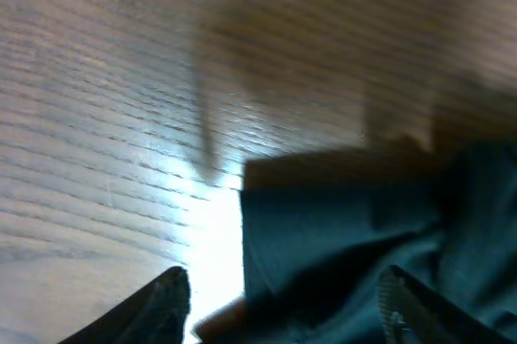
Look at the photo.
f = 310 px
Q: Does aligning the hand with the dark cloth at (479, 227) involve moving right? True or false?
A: True.
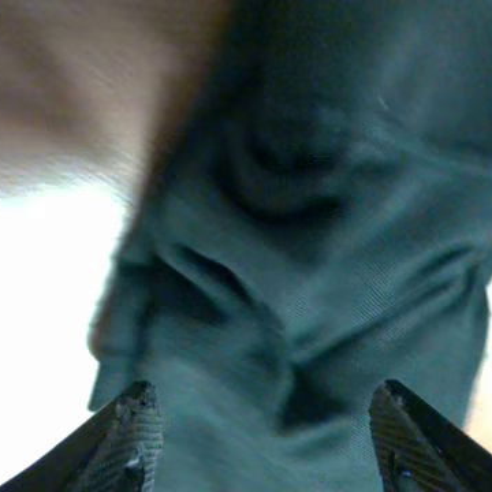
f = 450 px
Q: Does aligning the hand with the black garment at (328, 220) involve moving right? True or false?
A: True.
